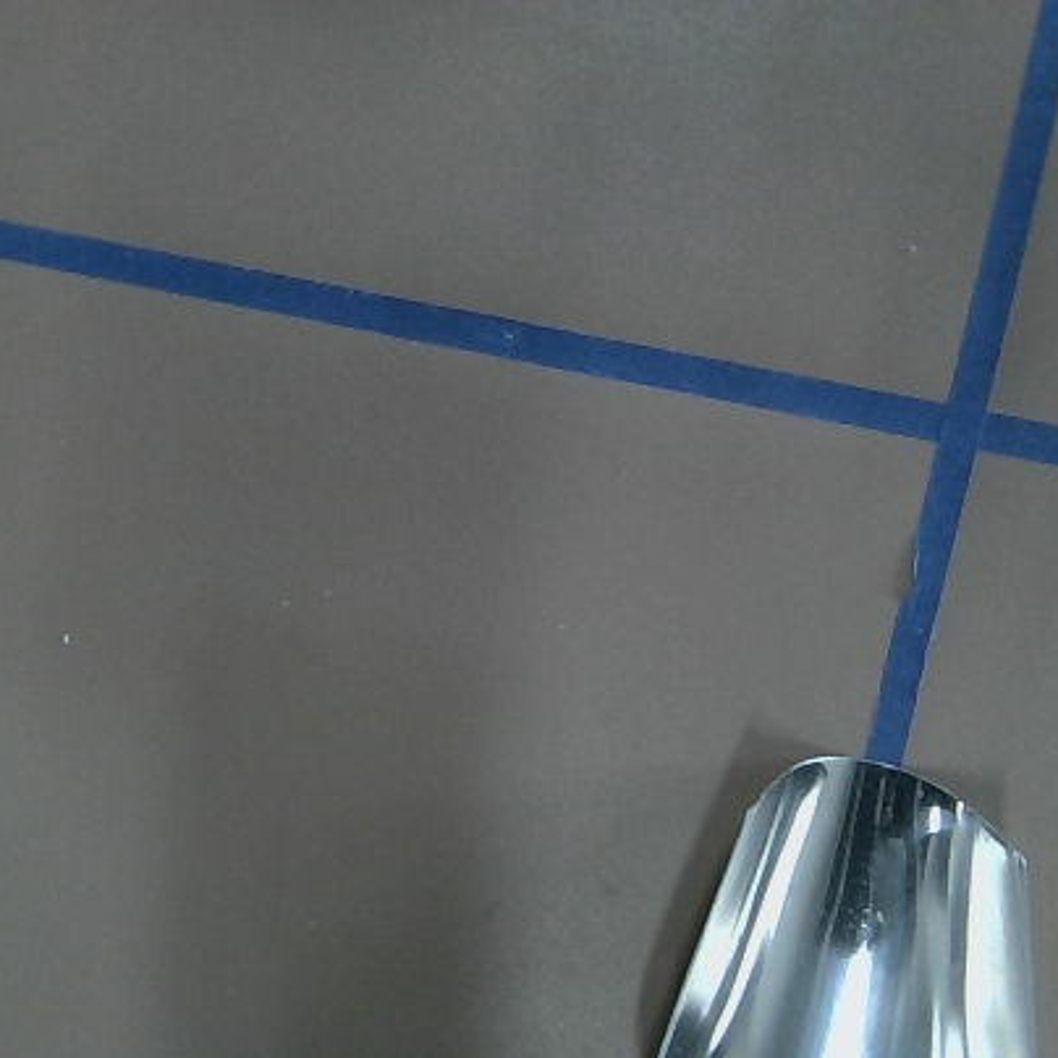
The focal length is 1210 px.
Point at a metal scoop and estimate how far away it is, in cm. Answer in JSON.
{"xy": [847, 1022], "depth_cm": 30.3}
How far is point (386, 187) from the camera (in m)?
0.314
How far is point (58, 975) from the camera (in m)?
0.336
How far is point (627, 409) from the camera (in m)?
0.315
